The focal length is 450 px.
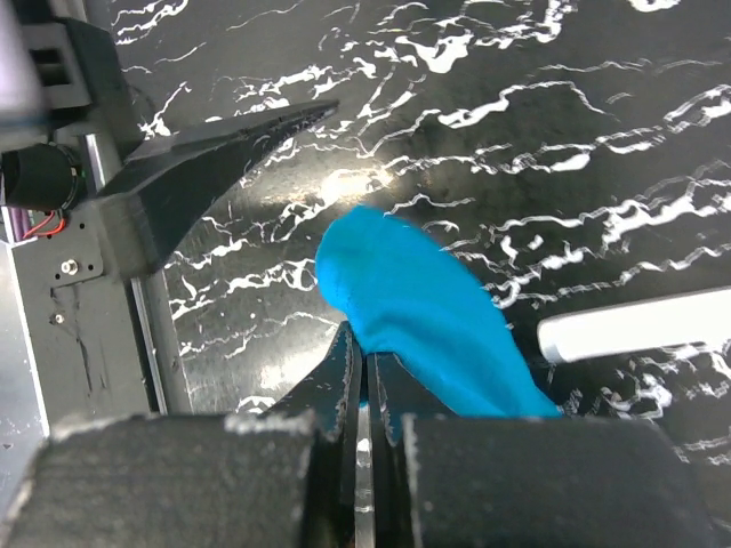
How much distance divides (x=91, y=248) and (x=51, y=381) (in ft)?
0.472

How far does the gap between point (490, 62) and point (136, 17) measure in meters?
0.327

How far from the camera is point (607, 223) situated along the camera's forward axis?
329 mm

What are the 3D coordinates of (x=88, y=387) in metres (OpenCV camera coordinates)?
(-0.275, 0.106, 0.433)

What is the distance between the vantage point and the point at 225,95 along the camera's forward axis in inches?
15.52

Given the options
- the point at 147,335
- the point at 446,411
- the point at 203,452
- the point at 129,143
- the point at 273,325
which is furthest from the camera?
the point at 147,335

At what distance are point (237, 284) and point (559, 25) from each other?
332 millimetres

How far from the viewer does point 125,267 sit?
0.104m

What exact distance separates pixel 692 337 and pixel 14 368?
0.609m

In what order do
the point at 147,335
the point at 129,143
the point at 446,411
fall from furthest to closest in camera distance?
the point at 147,335
the point at 129,143
the point at 446,411

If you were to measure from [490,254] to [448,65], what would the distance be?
15.2 cm

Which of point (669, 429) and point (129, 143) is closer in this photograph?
point (129, 143)

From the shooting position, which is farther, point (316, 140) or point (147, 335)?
point (147, 335)

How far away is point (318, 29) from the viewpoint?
37.3 centimetres

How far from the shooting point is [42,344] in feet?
1.456

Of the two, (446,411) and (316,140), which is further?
(316,140)

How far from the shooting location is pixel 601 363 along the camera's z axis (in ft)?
1.092

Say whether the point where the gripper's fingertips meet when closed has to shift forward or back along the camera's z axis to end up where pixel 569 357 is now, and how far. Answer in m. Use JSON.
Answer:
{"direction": "forward", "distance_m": 0.167}

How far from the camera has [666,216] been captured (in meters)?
0.320

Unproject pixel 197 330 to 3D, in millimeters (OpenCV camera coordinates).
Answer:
(-159, 47, 409)

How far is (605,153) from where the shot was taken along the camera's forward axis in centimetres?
32.7

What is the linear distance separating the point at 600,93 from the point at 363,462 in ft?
1.105

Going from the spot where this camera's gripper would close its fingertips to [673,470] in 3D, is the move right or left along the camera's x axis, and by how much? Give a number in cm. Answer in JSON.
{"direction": "right", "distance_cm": 2.3}

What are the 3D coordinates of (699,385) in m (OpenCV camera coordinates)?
(0.237, 0.077, 0.319)

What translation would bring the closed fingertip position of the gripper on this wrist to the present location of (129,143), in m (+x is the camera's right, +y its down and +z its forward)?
(-0.080, -0.066, 0.002)

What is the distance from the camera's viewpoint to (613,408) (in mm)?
332

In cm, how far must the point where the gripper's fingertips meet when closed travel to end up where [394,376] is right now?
5.2
